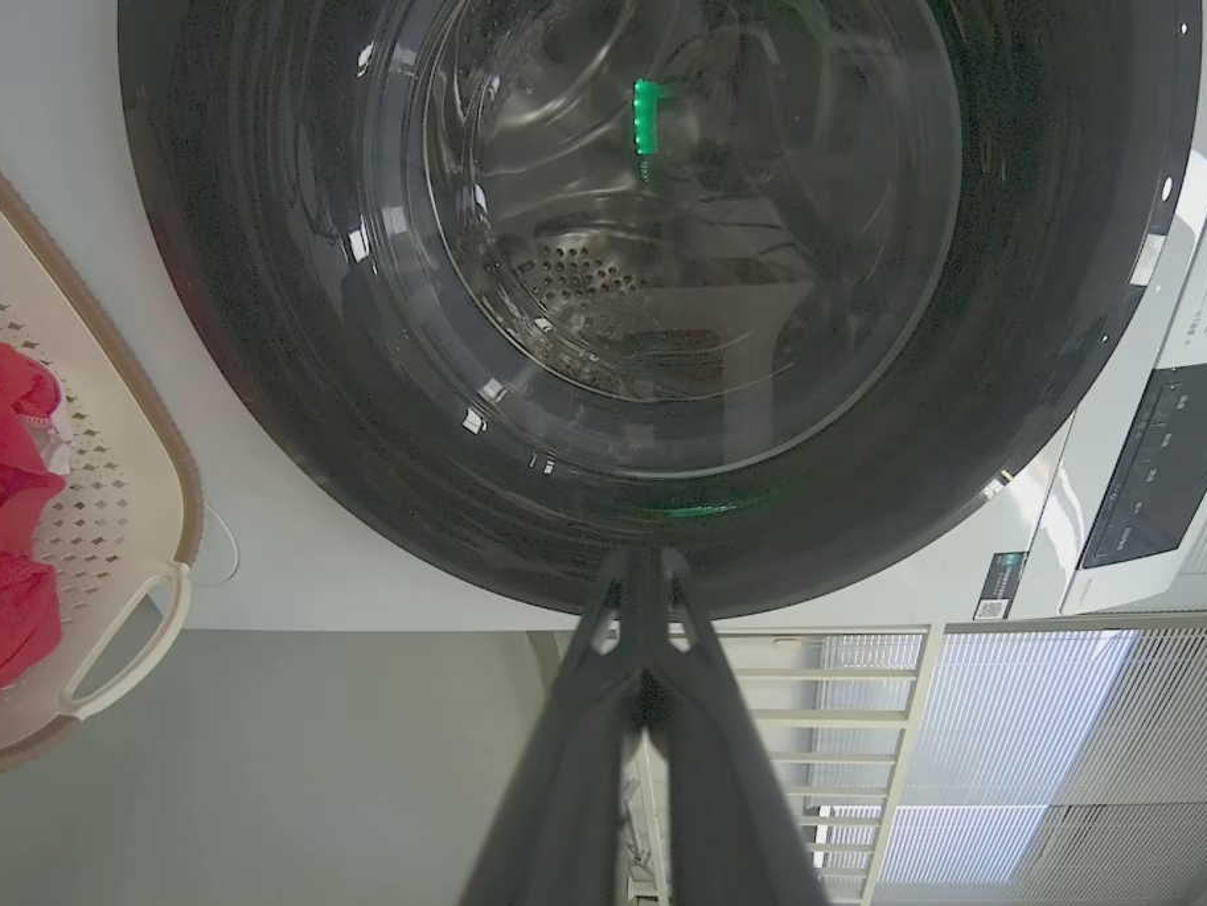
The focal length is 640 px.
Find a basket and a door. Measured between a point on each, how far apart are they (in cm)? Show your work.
Basket: at (167, 451), depth ≈ 39.4 cm
Door: at (234, 332), depth ≈ 32.3 cm
Gap in the image plane ≈ 10.8 cm
Depth gap = 39.4 − 32.3 = 7.1 cm
Distance = √(gap in the image plane² + depth gap²) = √(10.8² + 7.1²) = 12.9 cm
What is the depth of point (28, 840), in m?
0.406
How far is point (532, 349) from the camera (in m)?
0.390
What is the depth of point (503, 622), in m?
0.481
